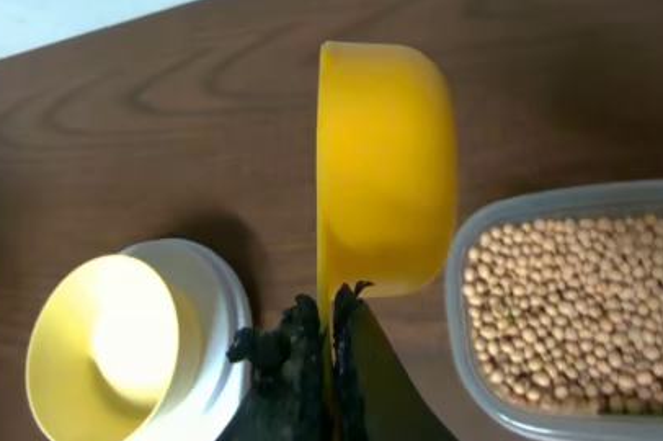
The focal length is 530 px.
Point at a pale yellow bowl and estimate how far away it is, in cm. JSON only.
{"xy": [115, 338], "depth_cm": 37.6}
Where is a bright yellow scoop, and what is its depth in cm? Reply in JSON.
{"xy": [387, 167], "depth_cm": 10.1}
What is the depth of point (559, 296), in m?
0.278
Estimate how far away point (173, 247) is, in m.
0.395
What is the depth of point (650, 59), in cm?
36.0
